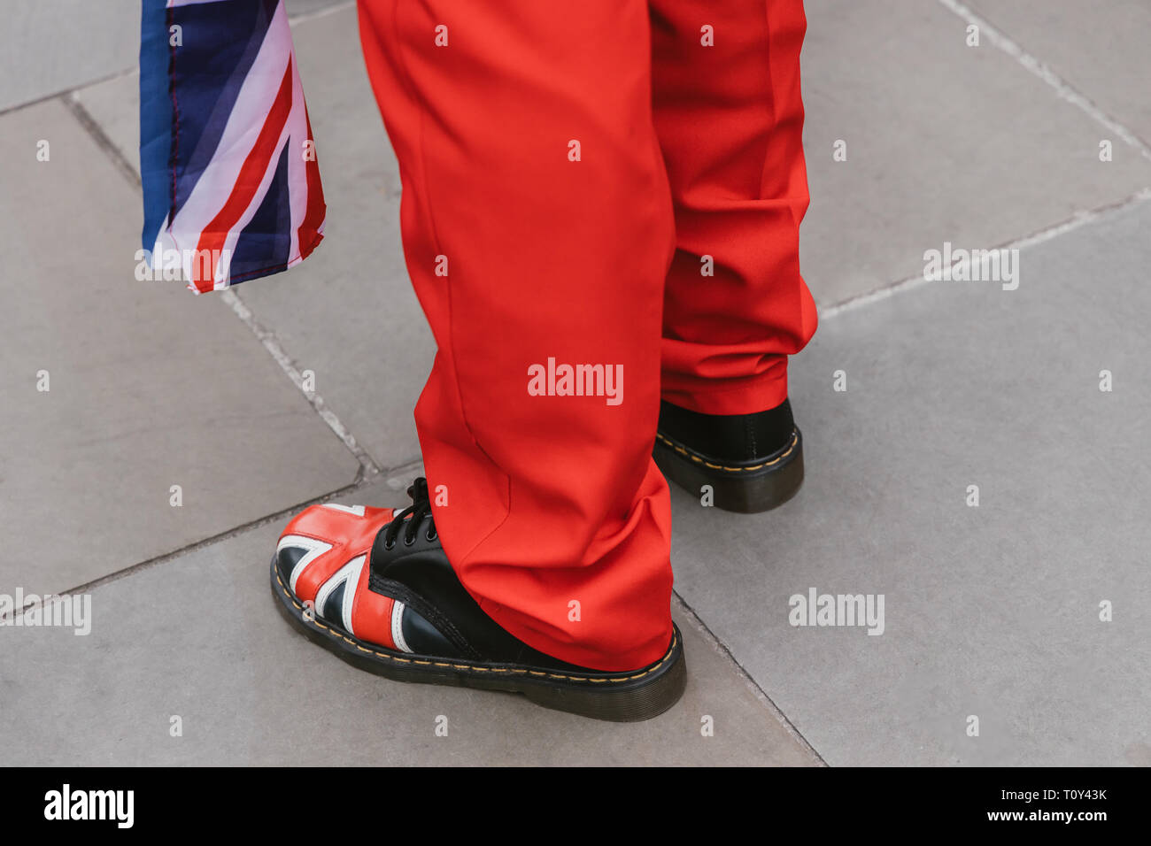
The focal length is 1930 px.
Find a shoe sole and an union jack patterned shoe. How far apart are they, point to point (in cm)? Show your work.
Shoe sole: at (506, 677), depth ~ 129.4 cm
Union jack patterned shoe: at (434, 616), depth ~ 130.2 cm
Gap across the image ~ 6.4 cm
Depth gap = 130.2 - 129.4 = 0.8 cm
Straight-line distance = sqrt(gap across the image**2 + depth gap**2) = sqrt(6.4**2 + 0.8**2) = 6.4 cm
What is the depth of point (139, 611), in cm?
136.5
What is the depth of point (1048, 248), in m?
1.623
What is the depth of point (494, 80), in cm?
106.6
